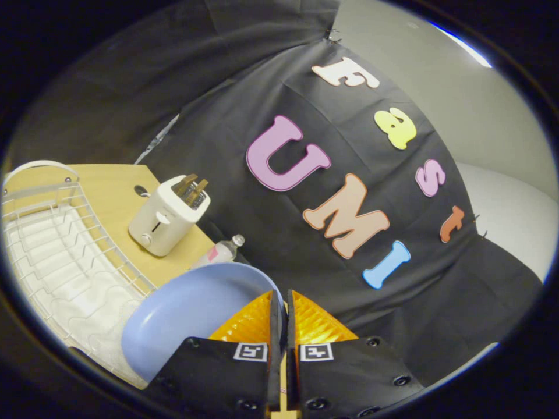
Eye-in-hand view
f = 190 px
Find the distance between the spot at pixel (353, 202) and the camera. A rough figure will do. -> about 75 centimetres
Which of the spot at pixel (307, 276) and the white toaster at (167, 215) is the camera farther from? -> the spot at pixel (307, 276)
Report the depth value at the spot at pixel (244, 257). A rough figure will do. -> about 77 centimetres
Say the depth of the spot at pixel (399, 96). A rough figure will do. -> about 70 centimetres
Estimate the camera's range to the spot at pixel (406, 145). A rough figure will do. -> about 73 centimetres
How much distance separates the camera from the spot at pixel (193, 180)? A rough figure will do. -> about 44 centimetres
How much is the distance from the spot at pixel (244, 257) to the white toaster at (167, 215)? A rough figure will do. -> about 48 centimetres
